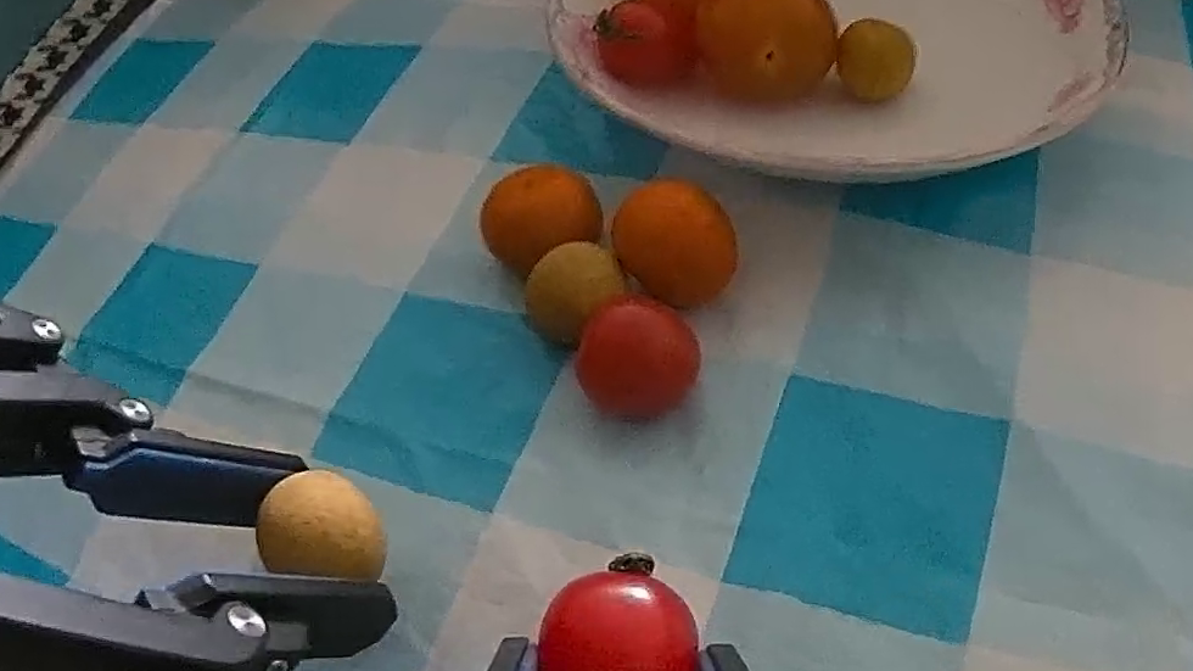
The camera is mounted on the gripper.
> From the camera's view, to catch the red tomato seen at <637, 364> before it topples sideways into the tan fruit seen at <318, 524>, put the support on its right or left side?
left
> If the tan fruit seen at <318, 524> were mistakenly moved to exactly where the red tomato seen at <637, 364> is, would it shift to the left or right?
right
